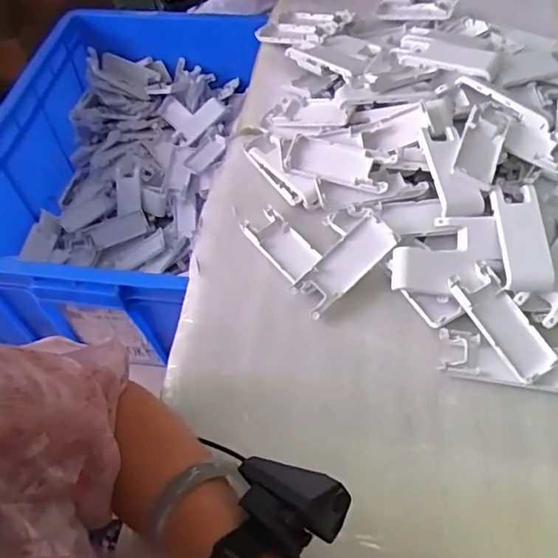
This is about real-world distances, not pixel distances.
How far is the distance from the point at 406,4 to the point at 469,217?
395 mm

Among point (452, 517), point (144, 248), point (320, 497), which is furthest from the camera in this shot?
point (144, 248)

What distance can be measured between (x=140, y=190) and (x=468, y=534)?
2.203ft

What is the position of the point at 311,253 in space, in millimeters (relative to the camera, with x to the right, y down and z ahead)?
(31, -24, 520)

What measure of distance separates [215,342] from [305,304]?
88 millimetres

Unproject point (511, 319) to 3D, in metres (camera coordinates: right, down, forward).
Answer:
(0.192, 0.033, 0.455)

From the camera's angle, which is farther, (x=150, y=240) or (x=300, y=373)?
(x=150, y=240)

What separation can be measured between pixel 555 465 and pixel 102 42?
2.898 feet

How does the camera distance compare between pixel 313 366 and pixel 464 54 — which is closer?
pixel 313 366

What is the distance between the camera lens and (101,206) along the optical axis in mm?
883

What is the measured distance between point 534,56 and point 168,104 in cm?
56.0

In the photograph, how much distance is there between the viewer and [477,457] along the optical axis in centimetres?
41.0

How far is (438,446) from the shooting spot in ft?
1.363

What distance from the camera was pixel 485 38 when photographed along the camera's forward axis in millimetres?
671

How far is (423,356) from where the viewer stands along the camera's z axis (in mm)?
456

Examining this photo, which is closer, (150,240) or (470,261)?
(470,261)

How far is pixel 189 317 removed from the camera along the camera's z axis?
501mm

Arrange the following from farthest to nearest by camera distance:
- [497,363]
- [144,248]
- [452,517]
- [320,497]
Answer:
[144,248]
[497,363]
[452,517]
[320,497]

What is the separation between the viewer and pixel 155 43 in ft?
2.967

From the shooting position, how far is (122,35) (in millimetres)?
903

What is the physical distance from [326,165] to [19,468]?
382 millimetres

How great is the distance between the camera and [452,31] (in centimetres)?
69.3

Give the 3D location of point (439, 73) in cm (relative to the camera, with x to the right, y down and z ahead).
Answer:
(17.1, -21.9, 58.6)
